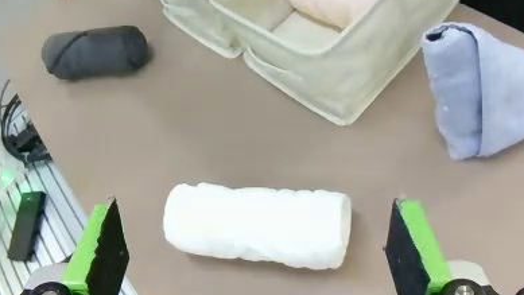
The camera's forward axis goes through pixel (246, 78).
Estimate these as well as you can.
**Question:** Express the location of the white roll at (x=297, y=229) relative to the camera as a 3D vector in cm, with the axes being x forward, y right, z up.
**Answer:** [47.4, 5.1, -15.0]

